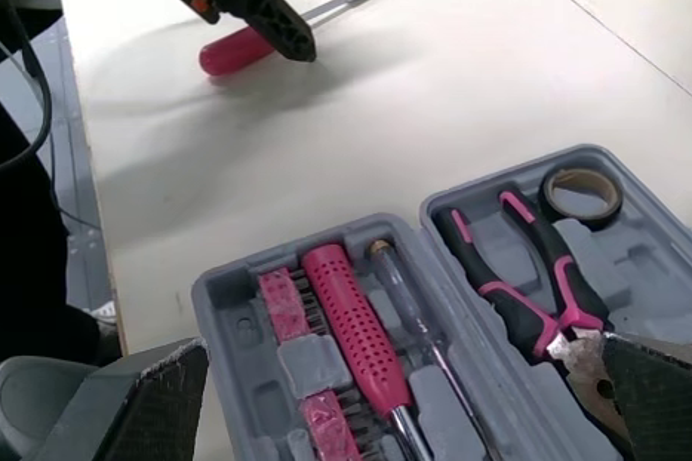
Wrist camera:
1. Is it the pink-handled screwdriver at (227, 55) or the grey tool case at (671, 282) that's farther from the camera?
The farther one is the pink-handled screwdriver.
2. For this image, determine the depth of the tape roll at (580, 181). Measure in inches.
I'd estimate 13.0 inches.
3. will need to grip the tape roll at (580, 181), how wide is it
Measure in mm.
It's about 43 millimeters across.
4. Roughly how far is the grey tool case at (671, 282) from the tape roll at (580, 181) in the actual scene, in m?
I'd say 0.080 meters.
